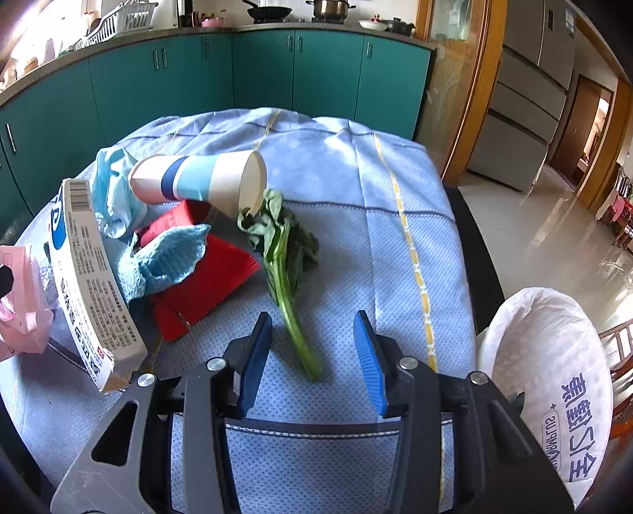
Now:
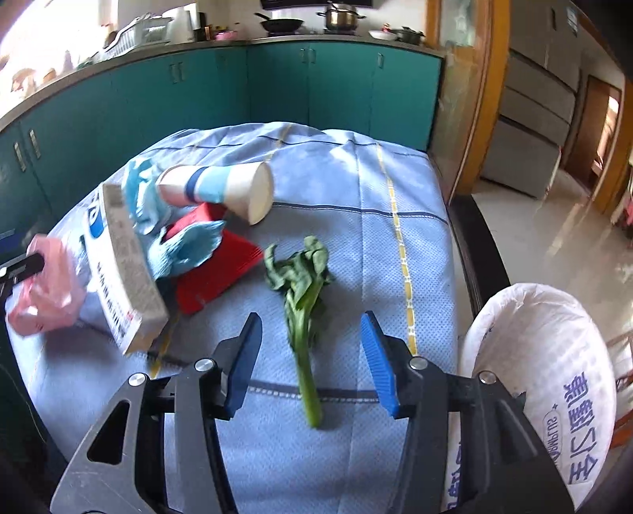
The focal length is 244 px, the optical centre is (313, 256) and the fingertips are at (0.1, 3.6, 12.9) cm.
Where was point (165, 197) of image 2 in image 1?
[139, 194]
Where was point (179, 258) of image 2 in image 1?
[154, 274]
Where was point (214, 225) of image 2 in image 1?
[196, 230]
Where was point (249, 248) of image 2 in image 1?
[240, 258]
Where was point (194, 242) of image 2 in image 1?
[172, 252]
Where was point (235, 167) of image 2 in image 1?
[221, 156]
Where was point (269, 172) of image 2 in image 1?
[261, 162]
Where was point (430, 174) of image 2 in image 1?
[431, 168]
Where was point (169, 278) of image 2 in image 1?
[144, 298]
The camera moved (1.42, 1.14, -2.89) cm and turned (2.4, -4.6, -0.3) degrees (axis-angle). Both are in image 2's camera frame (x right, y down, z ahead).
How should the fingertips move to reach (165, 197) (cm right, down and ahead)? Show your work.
Match in image 1: (139, 194)
Lens distortion: too large to triangulate
Estimated depth ≈ 17.3 cm
Right of the camera ≈ -12.4 cm
Down from the camera ≈ -4.9 cm
From the fingertips = (right, down, depth) - fingertips = (-12.4, -4.9, 17.3) - (0.1, 3.6, 12.9) = (-12.5, -8.5, 4.4) cm
Between the fingers? no
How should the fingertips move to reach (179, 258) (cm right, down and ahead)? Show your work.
Match in image 1: (154, 274)
Lens distortion: large, but it mostly cancels out here
Corrected for the turn = (154, 274) rotated by (-2.4, 4.6, 0.3) degrees = (180, 282)
Parallax in y = 282 - 258 = 24 px
Pixels from centre = 282 - 256 = 26 px
Depth = (focal length · move down - pixels from centre · move ahead) / parallax = (244 · 1.14 - 26 · (-2.89)) / 24 = (278.16 - (-75.14)) / 24 = 353.3 / 24 = 14.7 cm
Right of the camera ≈ -9.1 cm
Down from the camera ≈ 0.1 cm
From the fingertips = (right, down, depth) - fingertips = (-9.1, 0.1, 14.7) - (0.1, 3.6, 12.9) = (-9.2, -3.5, 1.8) cm
Between the fingers? no
